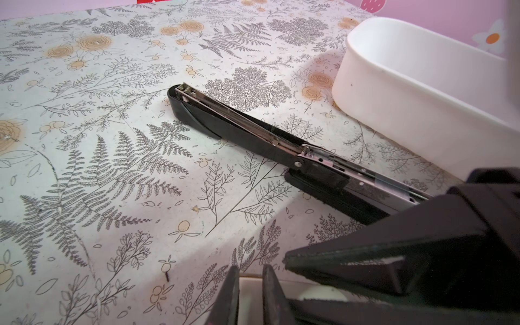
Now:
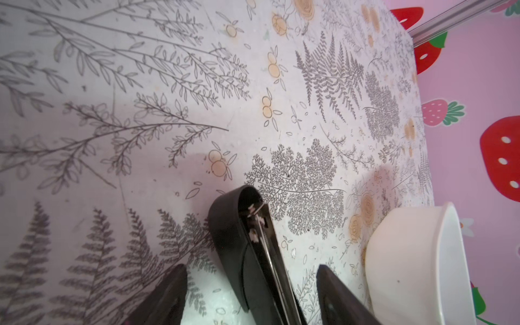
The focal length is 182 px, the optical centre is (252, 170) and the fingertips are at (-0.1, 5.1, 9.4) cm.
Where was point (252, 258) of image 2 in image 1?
[195, 110]
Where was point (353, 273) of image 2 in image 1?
[329, 117]
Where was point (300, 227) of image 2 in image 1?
[248, 107]
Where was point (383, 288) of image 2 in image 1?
[358, 107]
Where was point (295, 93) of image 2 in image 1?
[208, 58]
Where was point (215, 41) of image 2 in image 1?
[148, 64]
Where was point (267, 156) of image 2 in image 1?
[201, 87]
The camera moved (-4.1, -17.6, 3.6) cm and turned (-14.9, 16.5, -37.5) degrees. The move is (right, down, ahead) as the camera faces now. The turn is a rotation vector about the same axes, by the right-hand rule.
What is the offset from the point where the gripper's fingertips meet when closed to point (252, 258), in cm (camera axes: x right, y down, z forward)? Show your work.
Match in image 1: (195, 110)
Lens distortion: small
Without the rotation = (195, 110) rotated by (14.9, -16.5, 37.5) degrees = (203, -7)
Shift in y = -7 - 258 = -265 px
Pixels from centre = -7 - 170 = -177 px
Depth = (focal length * move down - pixels from centre * move ahead) / shift = (182 * (-17.6) - (-177) * 3.6) / (-265) = (-3203.2 - (-637.2)) / (-265) = -2566 / (-265) = 9.7 cm
Right of the camera ≈ 0.0 cm
Down from the camera ≈ 4.4 cm
Offset = (right, down, depth) - fingertips = (0.0, 4.4, 9.7) - (-0.1, 5.1, 9.4) = (0.1, -0.7, 0.3) cm
Would closing now pinch that exact spot? maybe
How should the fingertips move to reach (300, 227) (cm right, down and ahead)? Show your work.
Match in image 1: (248, 107)
Lens distortion: small
Without the rotation = (248, 107) rotated by (14.9, -16.5, 37.5) degrees = (256, 44)
Shift in y = 44 - 227 = -183 px
Pixels from centre = 44 - 170 = -126 px
Depth = (focal length * move down - pixels from centre * move ahead) / shift = (182 * (-17.6) - (-126) * 3.6) / (-183) = (-3203.2 - (-453.6)) / (-183) = -2749.6 / (-183) = 15.0 cm
Right of the camera ≈ 4.0 cm
Down from the camera ≈ 4.4 cm
Offset = (right, down, depth) - fingertips = (4.0, 4.4, 15.0) - (-0.1, 5.1, 9.4) = (4.1, -0.7, 5.6) cm
Would closing now pinch that exact spot? no
